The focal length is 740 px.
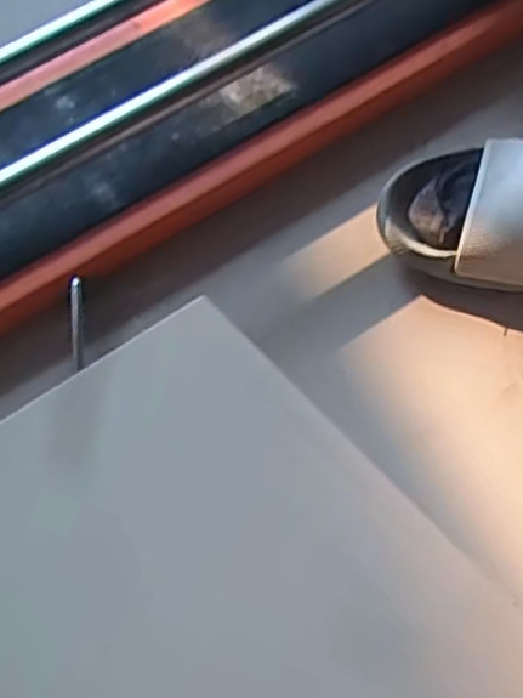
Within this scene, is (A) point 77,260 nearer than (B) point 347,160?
Yes

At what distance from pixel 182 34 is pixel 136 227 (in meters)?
0.152

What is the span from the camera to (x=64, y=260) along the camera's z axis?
1.672 feet

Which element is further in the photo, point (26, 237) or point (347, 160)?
point (347, 160)

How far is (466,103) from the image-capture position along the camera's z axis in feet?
1.961

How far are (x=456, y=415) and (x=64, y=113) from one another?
0.353m

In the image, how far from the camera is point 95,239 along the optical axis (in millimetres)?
518

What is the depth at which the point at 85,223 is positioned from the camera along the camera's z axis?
51.8 cm

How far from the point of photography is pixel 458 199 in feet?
1.728

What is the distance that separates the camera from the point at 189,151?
0.538m

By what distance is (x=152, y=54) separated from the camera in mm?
558

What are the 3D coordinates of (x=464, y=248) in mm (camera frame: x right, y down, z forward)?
(138, -68, 517)

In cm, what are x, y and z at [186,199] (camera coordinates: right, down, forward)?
(-5.4, -10.7, 53.9)

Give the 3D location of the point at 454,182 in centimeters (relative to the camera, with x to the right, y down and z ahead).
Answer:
(13.4, -11.5, 52.9)

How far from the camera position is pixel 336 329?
528mm

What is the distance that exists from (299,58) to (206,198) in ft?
0.392

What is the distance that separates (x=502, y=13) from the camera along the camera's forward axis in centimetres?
57.6

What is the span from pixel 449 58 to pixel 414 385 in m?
0.248

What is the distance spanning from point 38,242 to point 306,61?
23.3 cm

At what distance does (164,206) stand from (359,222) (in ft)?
0.469

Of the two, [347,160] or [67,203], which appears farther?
[347,160]
